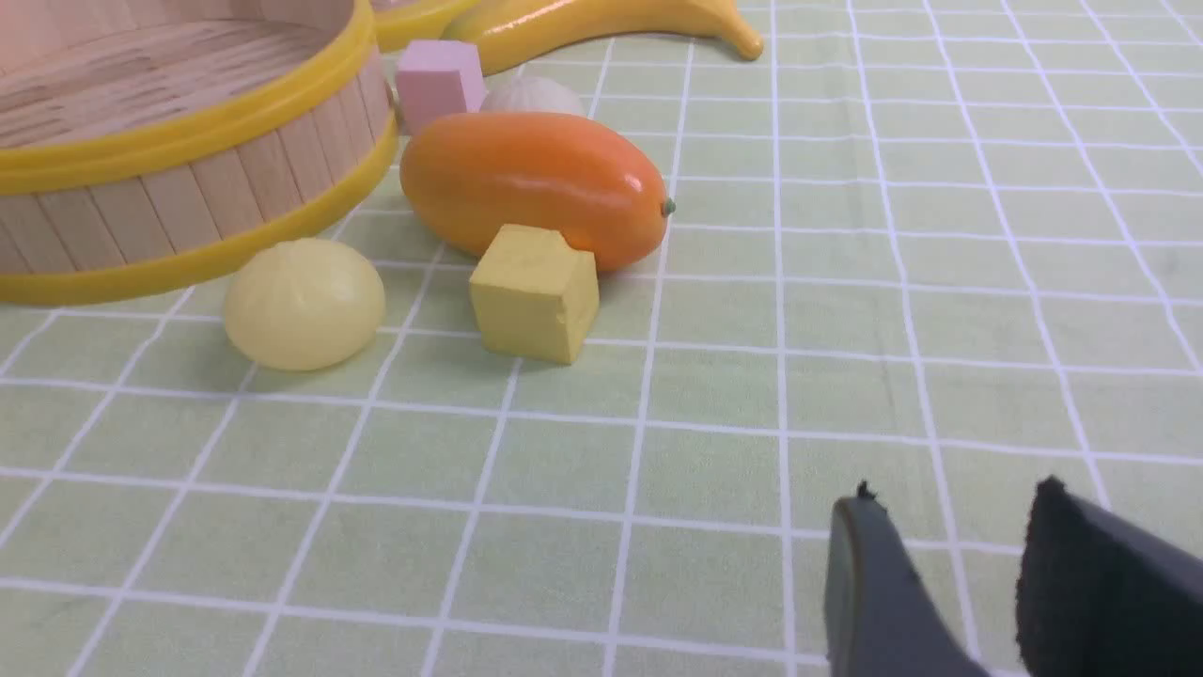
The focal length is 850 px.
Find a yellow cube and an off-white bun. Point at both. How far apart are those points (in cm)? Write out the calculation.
Yellow cube: pixel (533, 292), depth ≈ 29.2 cm
Off-white bun: pixel (533, 96), depth ≈ 37.6 cm
Gap in the image plane ≈ 9.3 cm
Depth gap = 37.6 - 29.2 = 8.4 cm
Distance = √(gap in the image plane² + depth gap²) = √(9.3² + 8.4²) = 12.5 cm
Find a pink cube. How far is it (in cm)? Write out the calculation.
Location: (440, 81)
Edge pixels: (396, 91), (481, 72)
Apparent span = √((481 - 396)² + (91 - 72)²) = 87 px
Real span ≈ 4.3 cm
Depth = focal length · real span / apparent span = 850 · 4.3 / 87 = 42.0 cm
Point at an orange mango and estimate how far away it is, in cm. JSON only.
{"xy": [531, 182], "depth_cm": 31.6}
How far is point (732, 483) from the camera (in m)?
0.27
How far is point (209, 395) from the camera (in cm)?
31.5
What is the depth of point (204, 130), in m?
0.33
